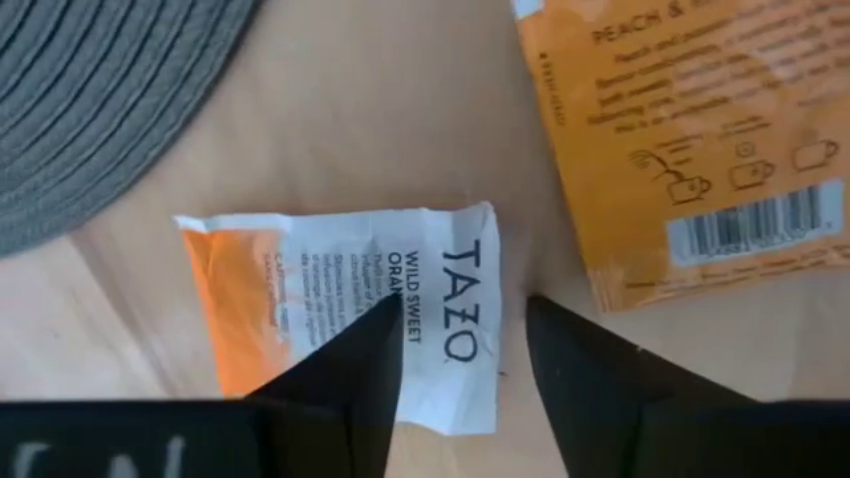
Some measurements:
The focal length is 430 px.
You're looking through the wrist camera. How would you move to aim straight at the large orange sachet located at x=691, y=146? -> Just 4.2 cm right and 4.4 cm up.
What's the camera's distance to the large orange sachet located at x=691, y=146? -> Its depth is about 8.4 cm.
